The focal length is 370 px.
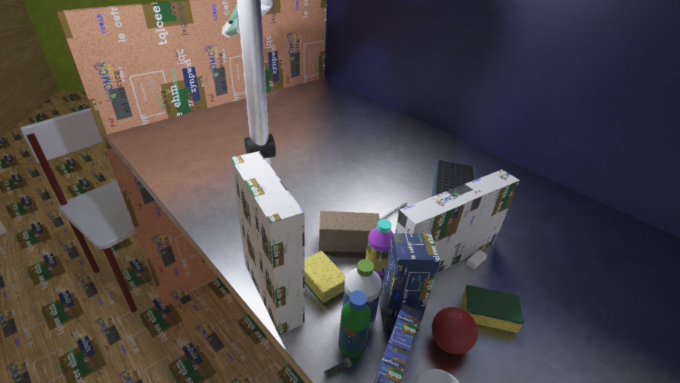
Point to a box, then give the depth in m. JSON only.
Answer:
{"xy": [407, 276], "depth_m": 0.641}

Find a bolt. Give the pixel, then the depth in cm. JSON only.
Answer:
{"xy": [338, 366], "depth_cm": 66.1}

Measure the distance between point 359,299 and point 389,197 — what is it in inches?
19.85

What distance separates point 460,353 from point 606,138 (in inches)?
31.05

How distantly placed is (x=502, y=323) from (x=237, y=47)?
1319 mm

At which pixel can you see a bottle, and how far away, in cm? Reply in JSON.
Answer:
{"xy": [379, 245], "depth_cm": 79.6}

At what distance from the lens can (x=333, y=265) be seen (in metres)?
0.812

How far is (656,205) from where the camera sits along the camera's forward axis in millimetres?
1027

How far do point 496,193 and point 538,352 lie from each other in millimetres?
320

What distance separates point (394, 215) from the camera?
3.362ft

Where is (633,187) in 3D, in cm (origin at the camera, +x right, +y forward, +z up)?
(82.4, 105.1, 1.2)

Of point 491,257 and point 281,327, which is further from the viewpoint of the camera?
point 491,257

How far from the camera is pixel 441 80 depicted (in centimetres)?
137.7

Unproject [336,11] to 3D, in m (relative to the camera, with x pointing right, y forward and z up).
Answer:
(-0.015, 1.633, 0.783)

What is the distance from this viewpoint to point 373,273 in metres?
0.686

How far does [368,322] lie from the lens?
64.2 centimetres

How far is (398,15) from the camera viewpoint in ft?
4.617

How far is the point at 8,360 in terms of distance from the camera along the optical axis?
1595 mm

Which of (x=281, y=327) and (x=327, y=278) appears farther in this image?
(x=327, y=278)

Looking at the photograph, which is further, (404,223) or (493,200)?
(493,200)
